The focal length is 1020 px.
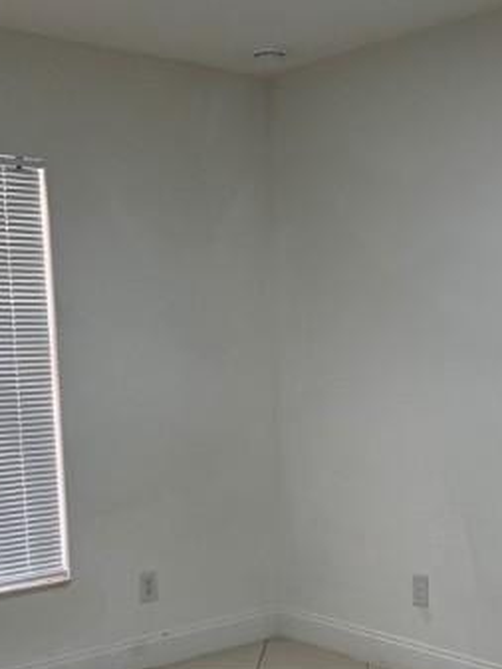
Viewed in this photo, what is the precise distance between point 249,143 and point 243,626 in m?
2.07

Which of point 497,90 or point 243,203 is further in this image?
point 243,203

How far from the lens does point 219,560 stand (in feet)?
14.2

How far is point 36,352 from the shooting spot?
3.85 metres

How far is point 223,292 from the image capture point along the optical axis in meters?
4.37

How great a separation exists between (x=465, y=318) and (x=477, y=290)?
0.36 feet

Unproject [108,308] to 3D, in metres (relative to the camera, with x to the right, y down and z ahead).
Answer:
(-0.55, -0.09, 4.02)

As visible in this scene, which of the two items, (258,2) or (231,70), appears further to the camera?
(231,70)

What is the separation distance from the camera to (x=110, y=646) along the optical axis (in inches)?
157

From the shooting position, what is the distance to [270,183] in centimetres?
451

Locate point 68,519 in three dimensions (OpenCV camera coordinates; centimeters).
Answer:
(-70, 71, 388)

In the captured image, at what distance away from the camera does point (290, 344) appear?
4443 millimetres

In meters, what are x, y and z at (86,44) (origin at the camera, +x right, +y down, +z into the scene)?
(-0.60, -1.03, 3.97)

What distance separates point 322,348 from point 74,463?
3.73 ft

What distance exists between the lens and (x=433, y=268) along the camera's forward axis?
384 centimetres

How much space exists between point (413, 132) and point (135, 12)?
1086 mm

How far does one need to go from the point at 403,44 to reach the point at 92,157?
122 centimetres

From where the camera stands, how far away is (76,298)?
3.94m

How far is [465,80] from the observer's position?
3.72 metres

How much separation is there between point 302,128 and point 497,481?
5.57 ft
